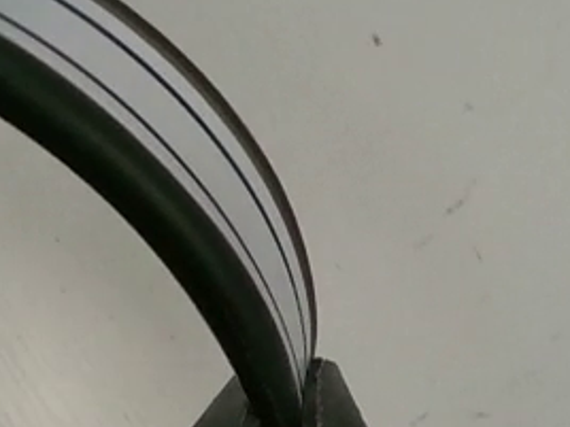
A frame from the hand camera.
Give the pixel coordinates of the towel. no towel in view
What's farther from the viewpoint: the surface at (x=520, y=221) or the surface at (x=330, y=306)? the surface at (x=520, y=221)
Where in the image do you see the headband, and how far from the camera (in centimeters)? (x=79, y=43), 11.0 cm
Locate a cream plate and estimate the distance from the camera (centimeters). not in frame
